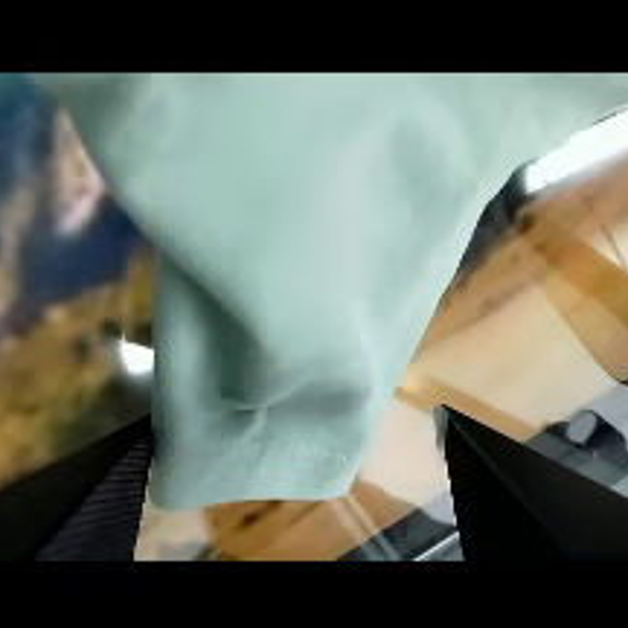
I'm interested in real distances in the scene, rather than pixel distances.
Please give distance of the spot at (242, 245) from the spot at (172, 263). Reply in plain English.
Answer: I'd say 1.6 cm.
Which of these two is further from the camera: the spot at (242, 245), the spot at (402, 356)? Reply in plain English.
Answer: The spot at (402, 356) is farther.
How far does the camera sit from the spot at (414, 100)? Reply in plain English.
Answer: Around 15.7 cm.
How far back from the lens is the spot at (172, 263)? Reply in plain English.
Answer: It's about 15.0 cm away.
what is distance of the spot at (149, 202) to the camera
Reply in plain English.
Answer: I'd say 13.7 cm.
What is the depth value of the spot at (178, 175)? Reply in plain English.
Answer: It's roughly 13.6 cm from the lens.
